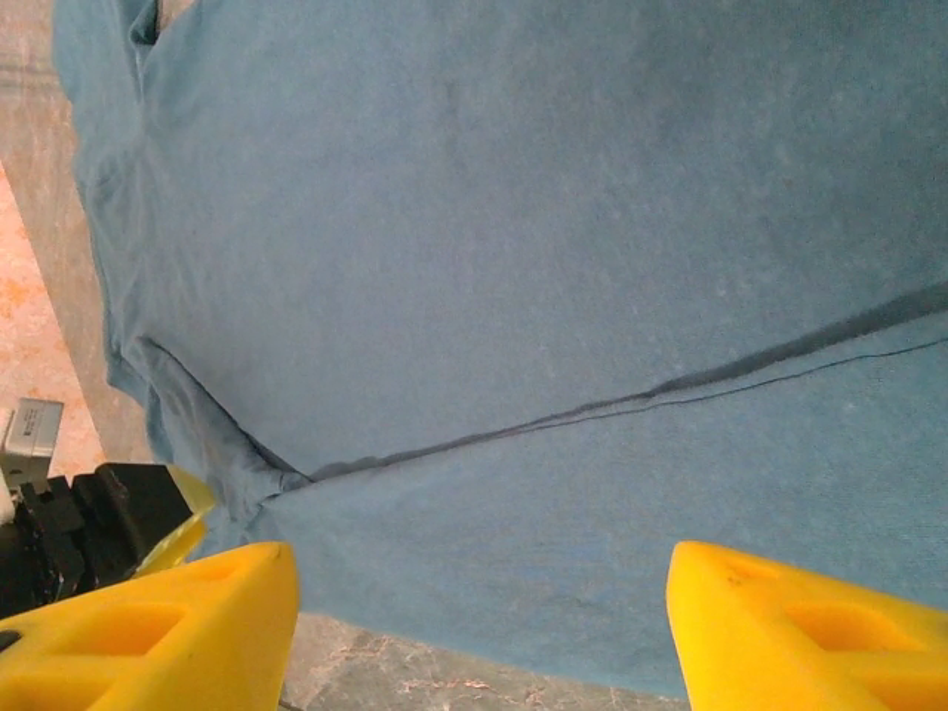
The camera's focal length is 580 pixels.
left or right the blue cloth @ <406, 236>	Left.
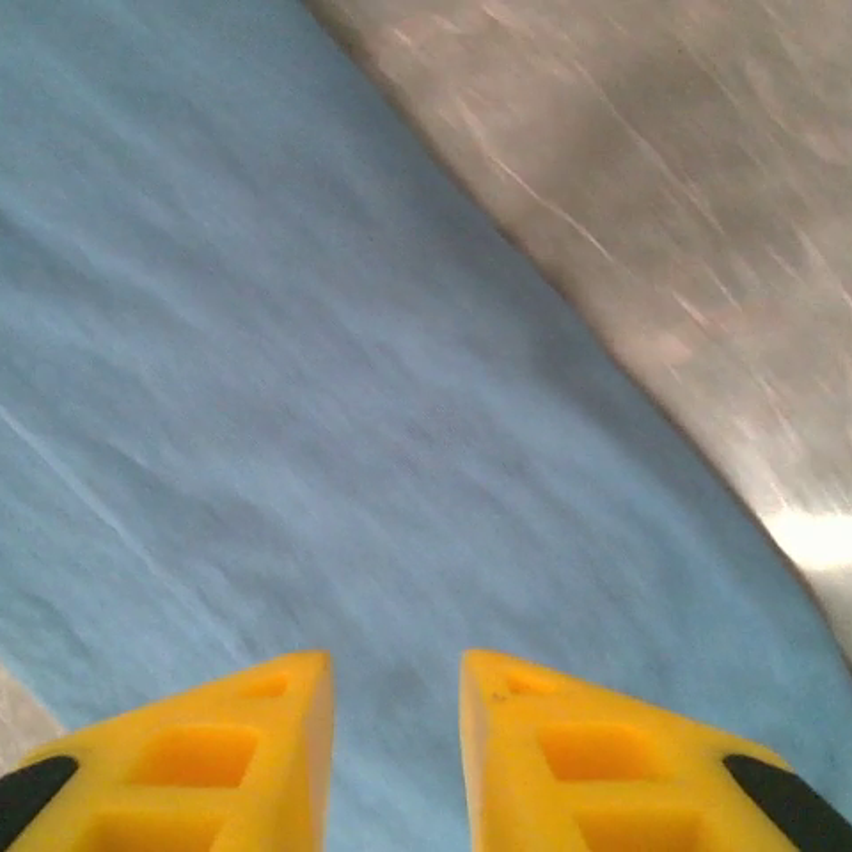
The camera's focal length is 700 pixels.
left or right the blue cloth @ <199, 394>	Left.
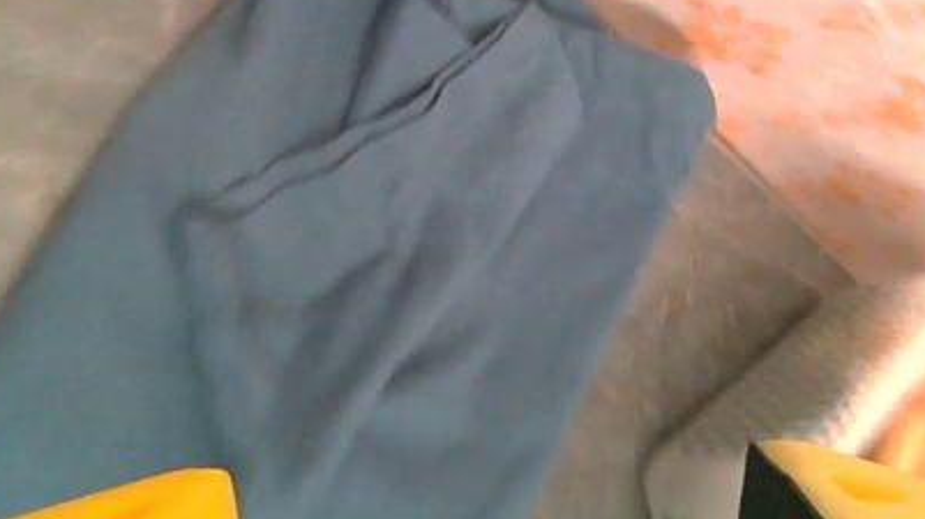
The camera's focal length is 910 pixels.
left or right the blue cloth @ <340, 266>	Left.
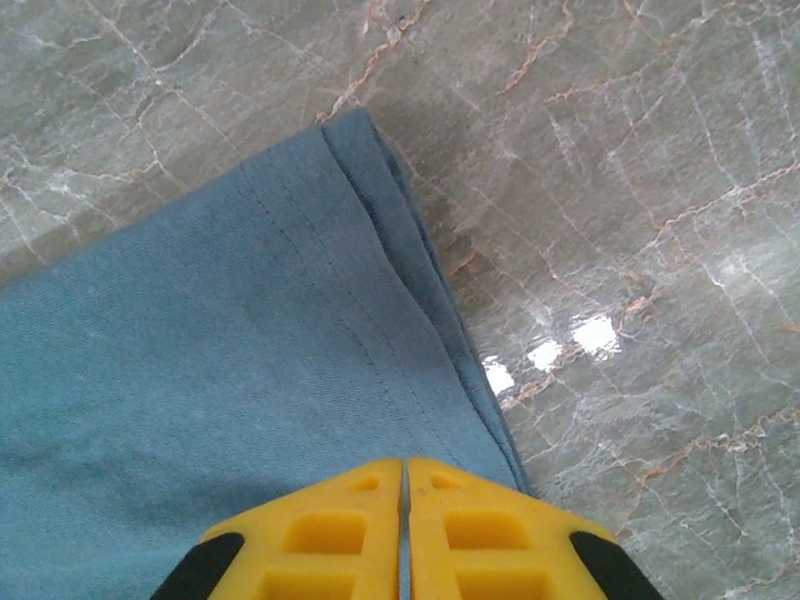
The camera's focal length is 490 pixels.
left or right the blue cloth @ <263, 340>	Left.
